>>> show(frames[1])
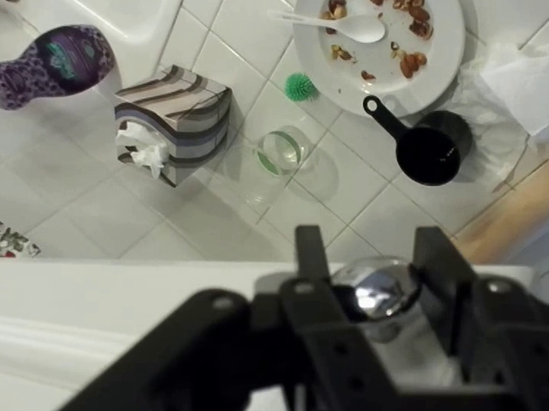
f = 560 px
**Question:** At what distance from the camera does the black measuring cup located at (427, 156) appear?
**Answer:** 65.3 cm.

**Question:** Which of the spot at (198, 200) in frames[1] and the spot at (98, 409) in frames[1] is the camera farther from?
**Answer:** The spot at (198, 200) in frames[1].

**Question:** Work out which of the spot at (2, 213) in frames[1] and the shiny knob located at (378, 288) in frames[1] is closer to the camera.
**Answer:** The shiny knob located at (378, 288) in frames[1].

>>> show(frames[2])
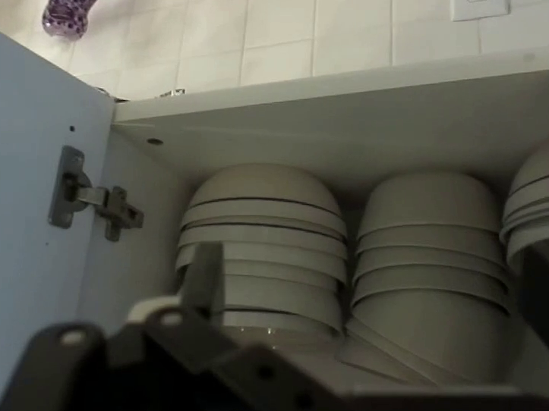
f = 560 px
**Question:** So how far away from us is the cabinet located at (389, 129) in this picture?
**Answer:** 43.7 cm.

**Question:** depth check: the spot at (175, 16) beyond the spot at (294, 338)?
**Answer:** Yes.

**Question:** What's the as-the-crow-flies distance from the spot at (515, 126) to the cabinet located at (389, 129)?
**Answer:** 9.1 cm.

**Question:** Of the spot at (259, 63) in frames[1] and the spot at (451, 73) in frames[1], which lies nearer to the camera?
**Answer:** The spot at (451, 73) in frames[1].

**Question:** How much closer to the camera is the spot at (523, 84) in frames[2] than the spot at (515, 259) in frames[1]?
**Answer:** 37.8 cm.

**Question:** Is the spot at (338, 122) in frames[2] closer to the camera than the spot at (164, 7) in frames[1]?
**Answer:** Yes.

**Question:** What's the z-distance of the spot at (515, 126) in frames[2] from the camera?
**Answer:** 40.9 cm.

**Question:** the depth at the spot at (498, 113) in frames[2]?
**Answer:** 39.6 cm.

